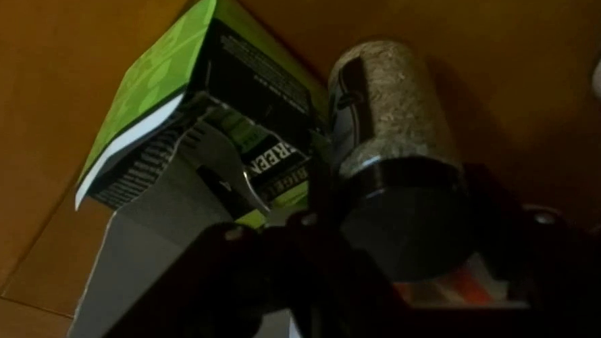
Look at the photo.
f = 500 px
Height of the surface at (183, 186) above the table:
4.9 cm
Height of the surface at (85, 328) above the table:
12.8 cm
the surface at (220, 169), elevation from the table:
4.5 cm
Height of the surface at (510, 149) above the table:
0.0 cm
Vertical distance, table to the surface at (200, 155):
4.0 cm
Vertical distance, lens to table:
21.2 cm
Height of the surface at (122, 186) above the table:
8.6 cm
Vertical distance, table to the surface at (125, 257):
9.7 cm
